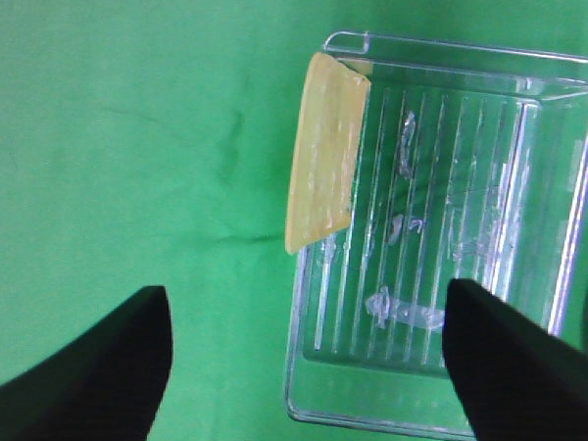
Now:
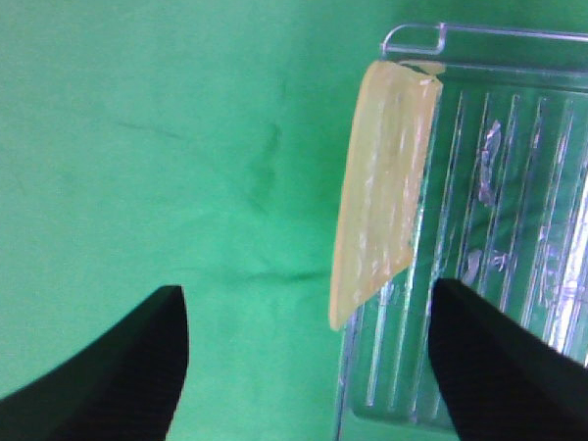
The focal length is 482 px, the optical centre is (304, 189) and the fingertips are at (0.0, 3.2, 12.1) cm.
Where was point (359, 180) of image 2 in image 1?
[307, 144]
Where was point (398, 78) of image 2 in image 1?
[336, 71]
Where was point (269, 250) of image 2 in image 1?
[234, 217]
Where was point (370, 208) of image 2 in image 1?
[315, 169]
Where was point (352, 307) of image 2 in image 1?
[302, 244]
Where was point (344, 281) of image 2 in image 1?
[296, 223]
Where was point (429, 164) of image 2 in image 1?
[362, 145]
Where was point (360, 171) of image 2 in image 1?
[307, 137]
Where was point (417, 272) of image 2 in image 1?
[354, 234]
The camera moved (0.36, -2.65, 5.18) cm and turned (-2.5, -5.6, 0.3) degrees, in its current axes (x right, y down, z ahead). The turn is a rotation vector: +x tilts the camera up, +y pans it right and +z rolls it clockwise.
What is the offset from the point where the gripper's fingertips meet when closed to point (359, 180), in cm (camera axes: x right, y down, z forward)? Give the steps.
In image 1: (307, 144)
Lens distortion: small
With the camera's turn undone = (307, 144) rotated by (2.5, 5.6, -0.3) degrees = (354, 122)
Parallax in y = 122 − 180 = -58 px
Pixels from centre = 122 − 189 = -67 px
Depth = (focal length × move down − pixels from centre × move ahead) ÷ parallax = (482 × (-2.65) − (-67) × 5.18) ÷ (-58) = (-1277.3 − (-347.06)) ÷ (-58) = -930.24 ÷ (-58) = 16.0 cm
Right of the camera = (x − centre x) × depth ÷ focal length = (359 − 304) × 16.0 ÷ 482 = 1.8 cm
Down from the camera = (y − centre y) × depth ÷ focal length = (180 − 189) × 16.0 ÷ 482 = -0.3 cm
From the fingertips = (right, down, depth) − fingertips = (1.8, -0.3, 16.0) − (0.0, 3.2, 12.1) = (1.8, -3.5, 3.9) cm
Between the fingers? no
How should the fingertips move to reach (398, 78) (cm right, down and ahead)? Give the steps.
In image 1: (336, 71)
Lens distortion: small
With the camera's turn undone = (336, 71) rotated by (2.5, 5.6, -0.3) degrees = (384, 47)
Parallax in y = 47 − 78 = -31 px
Pixels from centre = 47 − 189 = -142 px
Depth = (focal length × move down − pixels from centre × move ahead) ÷ parallax = (482 × (-2.65) − (-142) × 5.18) ÷ (-31) = (-1277.3 − (-735.56)) ÷ (-31) = -541.74 ÷ (-31) = 17.5 cm
Right of the camera = (x − centre x) × depth ÷ focal length = (398 − 304) × 17.5 ÷ 482 = 3.4 cm
Down from the camera = (y − centre y) × depth ÷ focal length = (78 − 189) × 17.5 ÷ 482 = -4.0 cm
From the fingertips = (right, down, depth) − fingertips = (3.4, -4.0, 17.5) − (0.0, 3.2, 12.1) = (3.4, -7.2, 5.4) cm
Between the fingers? no
